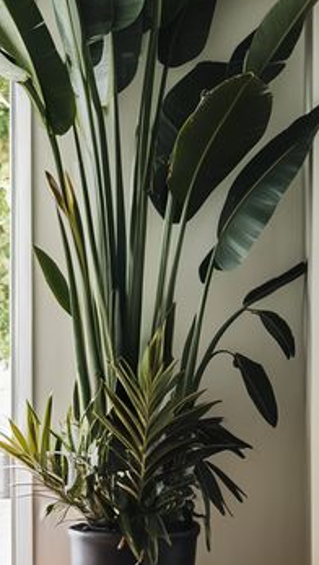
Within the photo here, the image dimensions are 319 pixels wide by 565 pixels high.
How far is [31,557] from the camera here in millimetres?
4309

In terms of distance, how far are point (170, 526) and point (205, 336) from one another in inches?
28.0

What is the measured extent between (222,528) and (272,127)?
138 centimetres

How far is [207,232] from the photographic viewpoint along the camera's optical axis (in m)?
4.34

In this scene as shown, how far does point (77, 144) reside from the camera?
406 cm

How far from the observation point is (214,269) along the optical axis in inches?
159

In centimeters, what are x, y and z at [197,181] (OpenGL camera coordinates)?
(11, 30, -385)

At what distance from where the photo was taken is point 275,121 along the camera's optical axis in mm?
4350

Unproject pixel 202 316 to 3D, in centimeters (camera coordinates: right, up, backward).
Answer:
(14, -11, -415)

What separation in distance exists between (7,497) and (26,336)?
618mm

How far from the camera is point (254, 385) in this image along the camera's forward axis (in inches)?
160

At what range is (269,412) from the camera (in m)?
4.04

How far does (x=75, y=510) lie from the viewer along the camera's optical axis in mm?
4301

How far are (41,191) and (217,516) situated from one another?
1.26m

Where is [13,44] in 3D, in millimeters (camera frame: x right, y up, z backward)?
(-433, 708, -3902)

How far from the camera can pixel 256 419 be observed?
4364mm

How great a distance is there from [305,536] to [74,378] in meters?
0.95

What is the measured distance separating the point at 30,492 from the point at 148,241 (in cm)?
93
